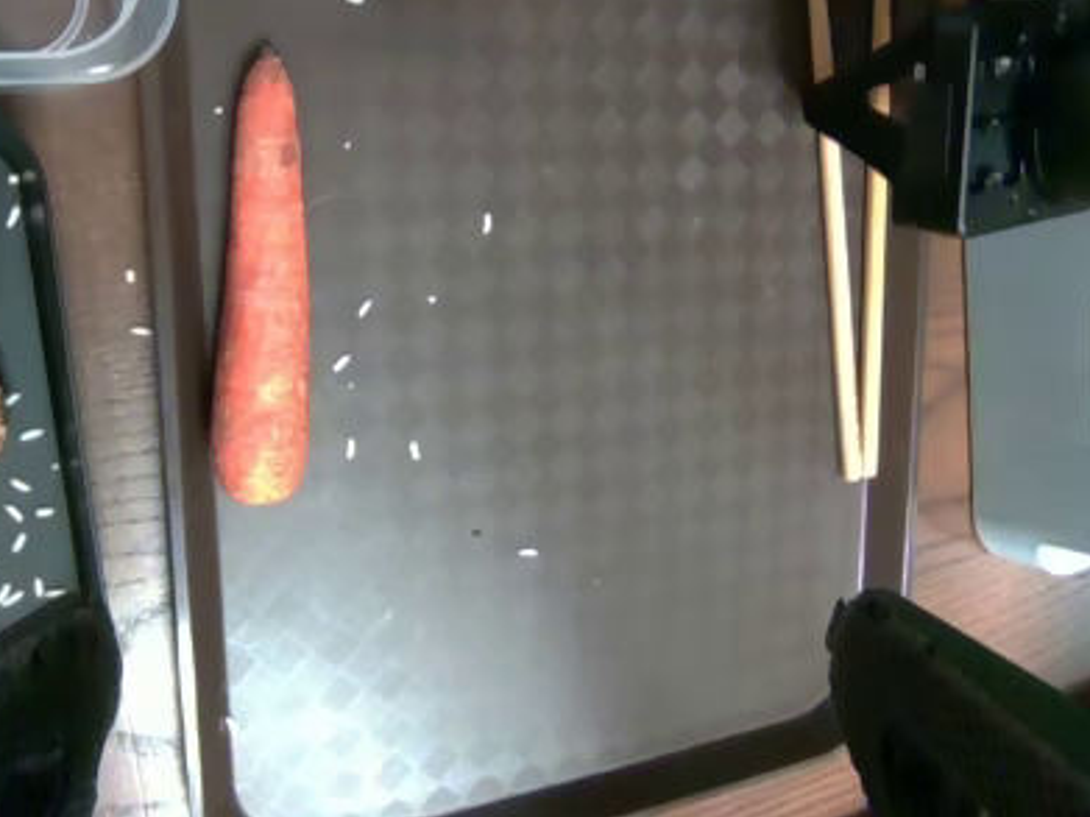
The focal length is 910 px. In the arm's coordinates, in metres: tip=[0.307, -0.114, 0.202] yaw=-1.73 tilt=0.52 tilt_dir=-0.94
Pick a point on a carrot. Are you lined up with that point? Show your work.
Carrot: pixel (257, 405)
Going straight down, the gripper lands at: (239, 373)
Gap right in the picture ≈ 0.006 m
Gap up in the picture ≈ -0.009 m
Picture right, in the arm's axes = (cos(yaw), sin(yaw)) = (cos(-1.73), sin(-1.73)) = (-0.159, -0.987)
Picture up, in the arm's axes = (-sin(yaw), cos(yaw)) = (0.987, -0.159)
Move = gap right · picture right + gap up · picture up = 0.006 · (-0.159, -0.987) + (-0.009) · (0.987, -0.159) = (-0.010, -0.004) m
Target = tip + move = (0.307, -0.114) + (-0.010, -0.004) = (0.297, -0.118) m
Distance to move = √((-0.010)² + (-0.004)²) = 0.011 m
Lined up (within 0.02 m)? 0.011 < 0.02, so yes
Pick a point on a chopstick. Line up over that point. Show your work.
Chopstick: pixel (834, 210)
Going straight down, the gripper lands at: (239, 373)
Gap right in the picture ≈ 0.240 m
Gap up in the picture ≈ 0.054 m
Picture right, in the arm's axes = (cos(yaw), sin(yaw)) = (cos(-1.73), sin(-1.73)) = (-0.159, -0.987)
Picture up, in the arm's axes = (-sin(yaw), cos(yaw)) = (0.987, -0.159)
Move = gap right · picture right + gap up · picture up = 0.240 · (-0.159, -0.987) + 0.054 · (0.987, -0.159) = (0.015, -0.245) m
Target = tip + move = (0.307, -0.114) + (0.015, -0.245) = (0.322, -0.359) m
Distance to move = √(0.015² + (-0.245)²) = 0.245 m
Lined up before moving (within 0.02 m)? 0.245 ≥ 0.02, so no
